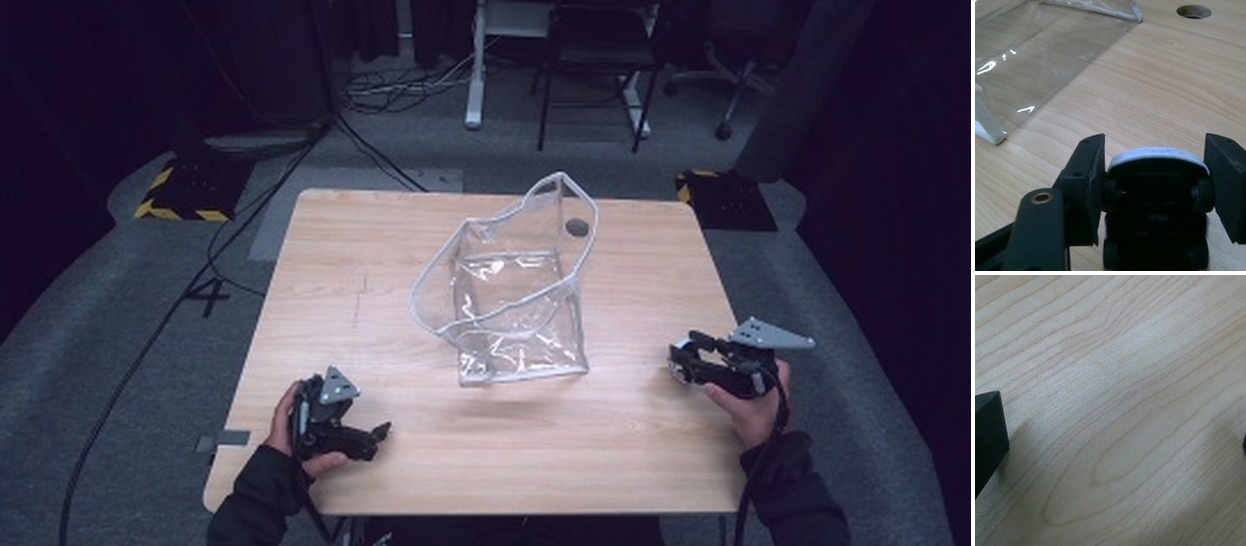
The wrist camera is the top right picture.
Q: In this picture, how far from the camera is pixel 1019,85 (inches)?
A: Roughly 9.9 in.
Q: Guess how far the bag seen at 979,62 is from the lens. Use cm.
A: Roughly 28.6 cm.
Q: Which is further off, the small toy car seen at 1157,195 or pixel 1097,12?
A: Pixel 1097,12.
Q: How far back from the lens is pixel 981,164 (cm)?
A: Roughly 19.2 cm.
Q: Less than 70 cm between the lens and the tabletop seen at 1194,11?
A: Yes.
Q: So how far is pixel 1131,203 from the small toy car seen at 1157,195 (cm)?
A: Roughly 1.0 cm.
